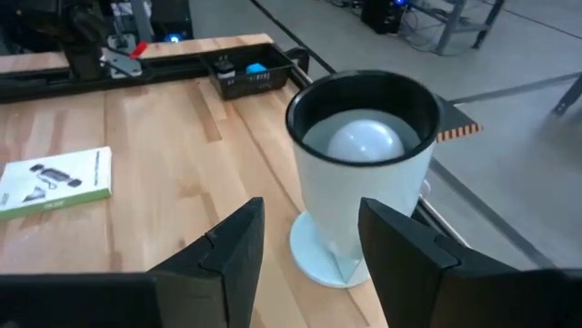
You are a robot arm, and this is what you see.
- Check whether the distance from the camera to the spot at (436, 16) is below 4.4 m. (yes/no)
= Yes
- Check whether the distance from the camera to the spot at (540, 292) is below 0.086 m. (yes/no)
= Yes
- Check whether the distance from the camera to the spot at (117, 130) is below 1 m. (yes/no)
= Yes
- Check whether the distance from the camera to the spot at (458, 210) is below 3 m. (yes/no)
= Yes
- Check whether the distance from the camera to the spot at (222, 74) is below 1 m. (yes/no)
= Yes
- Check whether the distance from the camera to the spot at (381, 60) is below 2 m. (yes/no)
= No
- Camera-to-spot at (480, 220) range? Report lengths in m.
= 1.49
